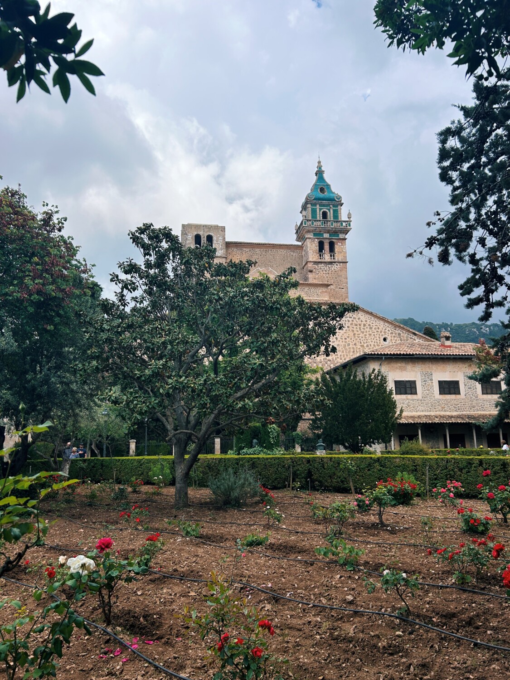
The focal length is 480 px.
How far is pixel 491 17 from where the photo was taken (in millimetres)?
3520

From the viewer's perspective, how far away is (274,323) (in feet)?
36.7

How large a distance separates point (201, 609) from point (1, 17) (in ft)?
15.6

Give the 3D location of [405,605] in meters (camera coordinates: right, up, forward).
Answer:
(1.41, -2.49, 4.53)

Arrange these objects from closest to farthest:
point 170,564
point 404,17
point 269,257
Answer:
point 404,17 → point 170,564 → point 269,257

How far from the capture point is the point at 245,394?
10742 mm

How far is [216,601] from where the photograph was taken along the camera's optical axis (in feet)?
10.6

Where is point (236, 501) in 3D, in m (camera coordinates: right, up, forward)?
(-0.42, -3.67, 10.97)

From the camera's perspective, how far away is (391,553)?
6555 mm

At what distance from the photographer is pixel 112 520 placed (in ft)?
31.7

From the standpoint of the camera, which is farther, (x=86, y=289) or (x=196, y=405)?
(x=86, y=289)

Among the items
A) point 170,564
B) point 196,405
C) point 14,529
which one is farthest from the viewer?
point 196,405

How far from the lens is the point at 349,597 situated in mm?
4938

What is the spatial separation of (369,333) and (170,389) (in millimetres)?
27963

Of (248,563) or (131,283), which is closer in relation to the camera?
(248,563)

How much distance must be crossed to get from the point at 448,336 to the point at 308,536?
2438 cm

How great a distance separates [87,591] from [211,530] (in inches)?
148

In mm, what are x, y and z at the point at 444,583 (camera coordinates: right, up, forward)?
(2084, -2675, 5301)

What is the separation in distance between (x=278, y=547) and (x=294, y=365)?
506 cm

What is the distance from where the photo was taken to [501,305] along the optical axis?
6441mm

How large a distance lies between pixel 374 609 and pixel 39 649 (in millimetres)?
3110

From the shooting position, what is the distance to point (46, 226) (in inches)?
483

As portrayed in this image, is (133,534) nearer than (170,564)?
No
